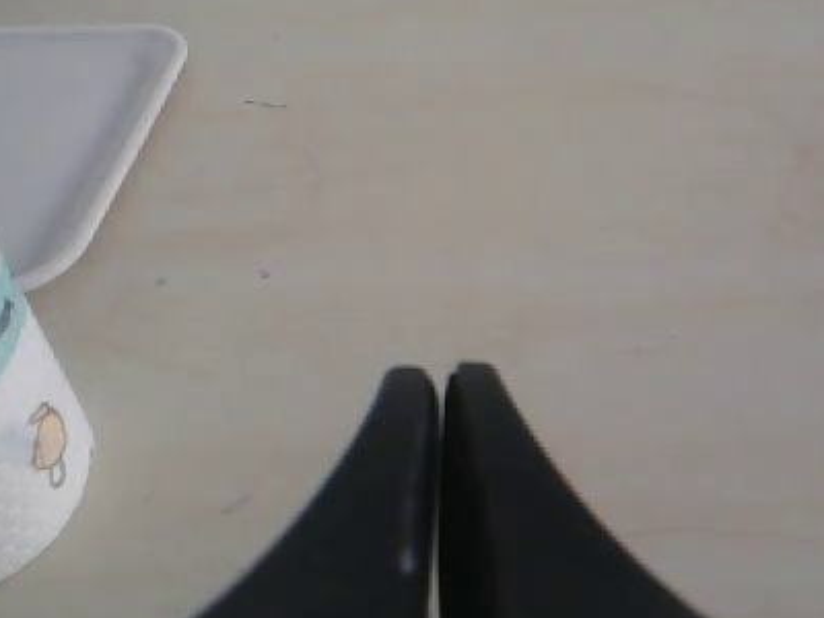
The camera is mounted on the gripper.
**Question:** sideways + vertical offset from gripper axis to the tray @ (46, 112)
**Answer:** left 0.182 m, down 0.070 m

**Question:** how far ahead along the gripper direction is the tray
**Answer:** 0.354 m

